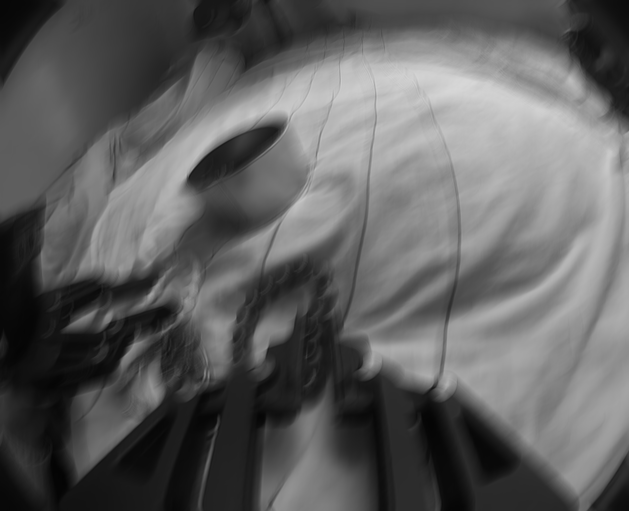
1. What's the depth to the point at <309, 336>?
11.0cm or so.
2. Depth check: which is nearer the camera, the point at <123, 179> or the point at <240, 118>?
I'd say the point at <240, 118>.
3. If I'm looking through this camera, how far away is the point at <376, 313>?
11.1cm, roughly.
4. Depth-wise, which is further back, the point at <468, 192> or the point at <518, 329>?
The point at <468, 192> is further away.
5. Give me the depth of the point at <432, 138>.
I'd estimate 15.2cm.
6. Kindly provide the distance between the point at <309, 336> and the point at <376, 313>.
That's roughly 3.3cm.
